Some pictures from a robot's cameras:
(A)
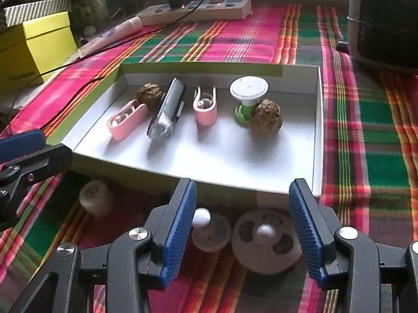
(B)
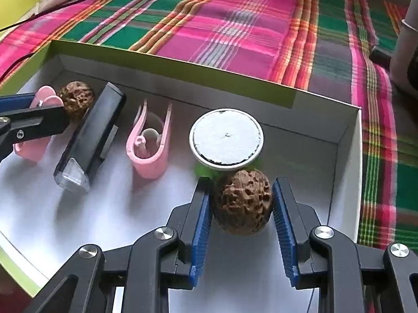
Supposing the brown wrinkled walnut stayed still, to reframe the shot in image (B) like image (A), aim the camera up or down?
down
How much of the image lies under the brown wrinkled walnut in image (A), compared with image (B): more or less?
more
